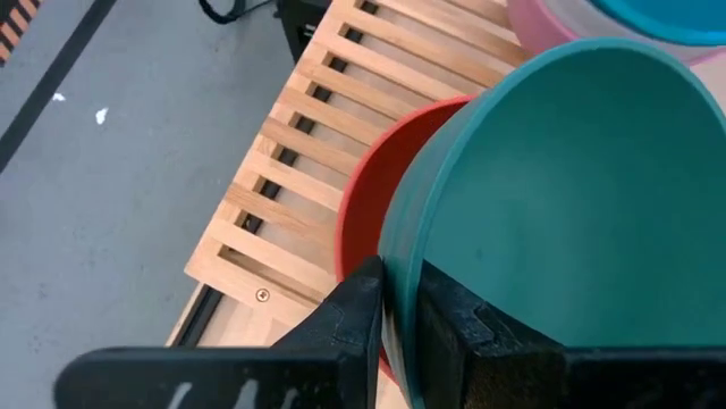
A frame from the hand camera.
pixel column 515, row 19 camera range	24.2 cm
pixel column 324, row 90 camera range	27.9 cm
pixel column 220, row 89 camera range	132.5 cm
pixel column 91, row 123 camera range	131.0 cm
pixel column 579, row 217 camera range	15.6 cm
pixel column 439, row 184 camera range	8.6 cm
